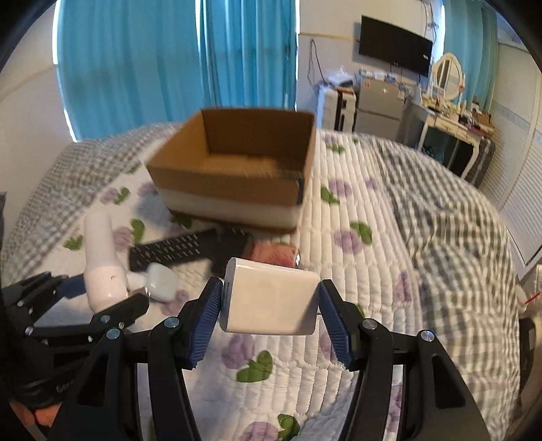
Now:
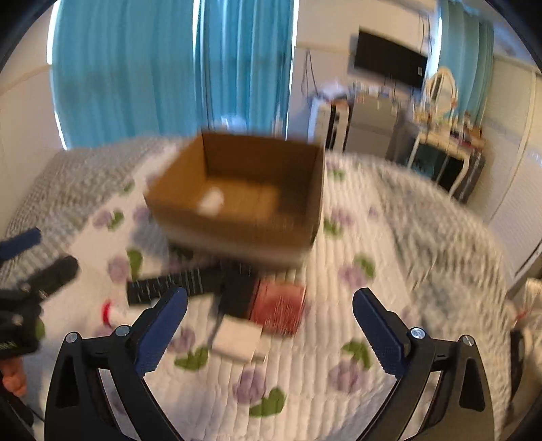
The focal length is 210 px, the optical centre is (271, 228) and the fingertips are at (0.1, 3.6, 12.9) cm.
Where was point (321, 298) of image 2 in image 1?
[314, 260]
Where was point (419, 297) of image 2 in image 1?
[419, 264]
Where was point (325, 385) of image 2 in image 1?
[317, 352]
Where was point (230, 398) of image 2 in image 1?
[219, 362]
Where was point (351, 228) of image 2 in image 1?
[348, 197]
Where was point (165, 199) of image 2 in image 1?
[166, 165]
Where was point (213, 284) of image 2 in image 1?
[208, 248]
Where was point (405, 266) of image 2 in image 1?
[404, 233]
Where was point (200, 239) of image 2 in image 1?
[197, 203]
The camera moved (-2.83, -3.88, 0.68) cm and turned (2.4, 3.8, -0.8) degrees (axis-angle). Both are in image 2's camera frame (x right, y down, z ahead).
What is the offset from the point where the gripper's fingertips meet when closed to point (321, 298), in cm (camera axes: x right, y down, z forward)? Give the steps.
Same point in image 1: (314, 260)
Lens distortion: too large to triangulate
Estimated depth ≈ 26.3 cm
Right of the camera ≈ 6.7 cm
Down from the camera ≈ 9.3 cm
From the fingertips = (right, down, depth) − fingertips = (6.7, 9.3, 26.3) − (0.1, 3.6, 12.9) = (6.6, 5.7, 13.4) cm
Is that point where the fingertips would close? no
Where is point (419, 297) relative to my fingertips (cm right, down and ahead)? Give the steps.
Same point in image 1: (419, 264)
Lens distortion: too large to triangulate
Estimated depth ≈ 24.7 cm
Right of the camera ≈ 22.6 cm
Down from the camera ≈ 10.6 cm
From the fingertips = (right, down, depth) − fingertips = (22.6, 10.6, 24.7) − (0.1, 3.6, 12.9) = (22.5, 7.0, 11.8) cm
Is that point where the fingertips would close? no
